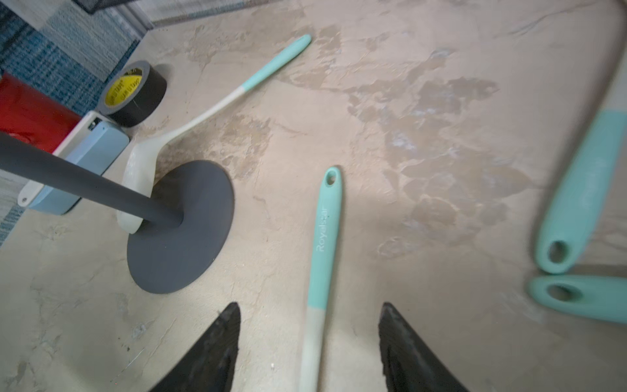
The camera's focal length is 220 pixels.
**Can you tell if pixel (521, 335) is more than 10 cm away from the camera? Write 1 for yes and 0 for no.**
1

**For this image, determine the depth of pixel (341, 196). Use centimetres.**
It's about 19.4 cm away.

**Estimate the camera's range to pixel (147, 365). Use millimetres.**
Approximately 197 mm.

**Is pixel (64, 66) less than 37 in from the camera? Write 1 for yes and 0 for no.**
1

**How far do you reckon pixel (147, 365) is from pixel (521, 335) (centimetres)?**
About 28.6 cm, straight-line.

